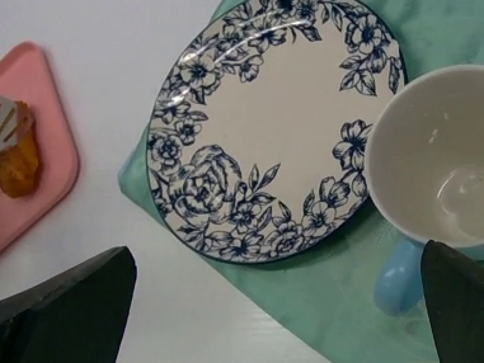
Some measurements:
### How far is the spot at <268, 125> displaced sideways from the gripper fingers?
Left: 1.3 centimetres

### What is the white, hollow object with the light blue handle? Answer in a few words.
A white mug

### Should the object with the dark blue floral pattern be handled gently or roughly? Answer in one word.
Gently

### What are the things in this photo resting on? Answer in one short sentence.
They are on a white surface that is partly covered by a green cloth.

